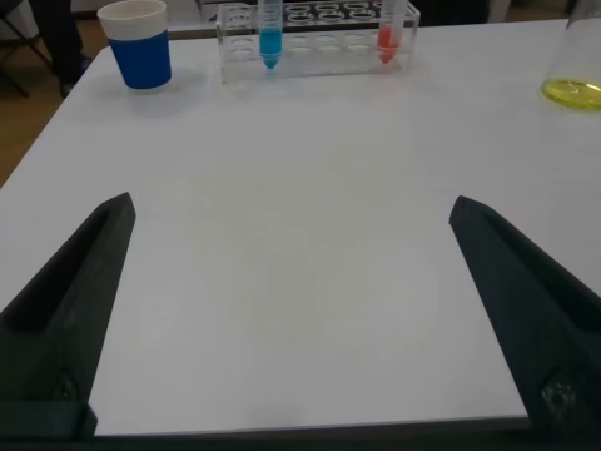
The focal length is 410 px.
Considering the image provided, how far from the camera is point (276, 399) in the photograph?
8.70 inches

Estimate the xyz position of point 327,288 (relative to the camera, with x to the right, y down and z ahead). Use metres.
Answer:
(0.017, 0.043, 0.276)

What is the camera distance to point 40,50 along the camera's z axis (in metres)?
2.525

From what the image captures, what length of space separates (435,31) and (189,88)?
0.388 m

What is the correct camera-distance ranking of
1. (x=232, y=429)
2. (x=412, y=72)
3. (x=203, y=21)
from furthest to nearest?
(x=203, y=21)
(x=412, y=72)
(x=232, y=429)

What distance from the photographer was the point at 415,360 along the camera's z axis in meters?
0.241

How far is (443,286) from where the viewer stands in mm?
282

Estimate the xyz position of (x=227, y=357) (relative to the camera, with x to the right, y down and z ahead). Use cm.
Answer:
(-4.4, 7.8, 23.7)

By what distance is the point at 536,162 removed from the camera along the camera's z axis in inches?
15.33

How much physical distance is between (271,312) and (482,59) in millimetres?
480

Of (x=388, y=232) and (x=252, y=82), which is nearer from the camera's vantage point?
(x=388, y=232)

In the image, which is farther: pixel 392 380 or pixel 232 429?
pixel 392 380

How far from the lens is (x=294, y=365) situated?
23.6 cm

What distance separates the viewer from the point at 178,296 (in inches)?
10.52

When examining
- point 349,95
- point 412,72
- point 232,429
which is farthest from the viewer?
point 412,72

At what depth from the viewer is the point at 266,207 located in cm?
33.6

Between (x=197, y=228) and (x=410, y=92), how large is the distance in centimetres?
31.7

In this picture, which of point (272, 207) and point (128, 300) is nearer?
point (128, 300)

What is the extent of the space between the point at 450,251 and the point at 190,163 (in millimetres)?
239

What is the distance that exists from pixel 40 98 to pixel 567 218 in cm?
241.2

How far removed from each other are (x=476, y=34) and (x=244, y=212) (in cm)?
50.6

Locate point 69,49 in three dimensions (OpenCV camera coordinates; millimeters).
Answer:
(-1135, -867, 1868)

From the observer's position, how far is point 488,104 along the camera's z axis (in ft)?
1.533
